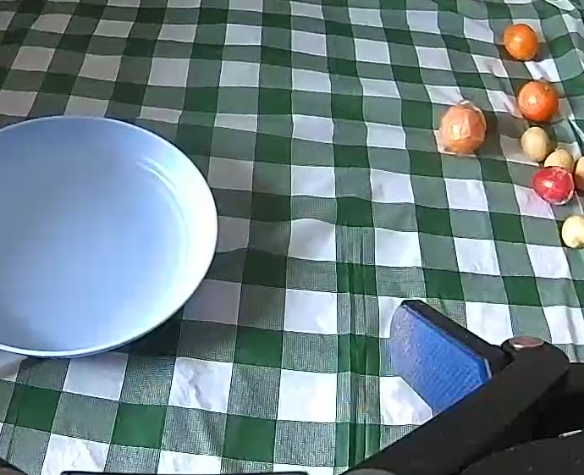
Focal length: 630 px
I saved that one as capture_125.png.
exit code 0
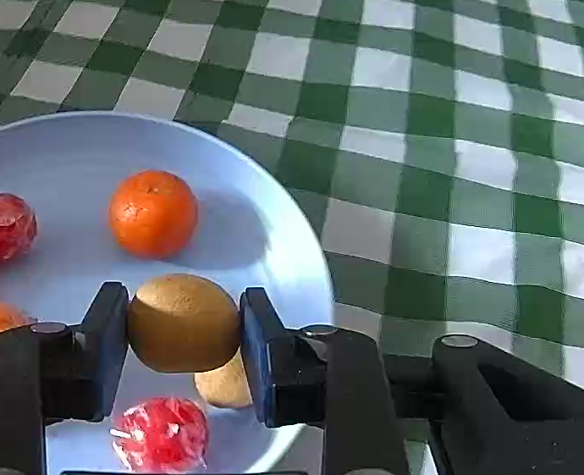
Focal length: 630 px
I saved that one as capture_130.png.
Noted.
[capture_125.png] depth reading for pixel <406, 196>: 467 millimetres
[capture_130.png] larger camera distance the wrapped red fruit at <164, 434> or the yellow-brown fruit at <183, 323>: The wrapped red fruit
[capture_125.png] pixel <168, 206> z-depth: 421 millimetres
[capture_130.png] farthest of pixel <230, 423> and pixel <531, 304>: Pixel <531, 304>
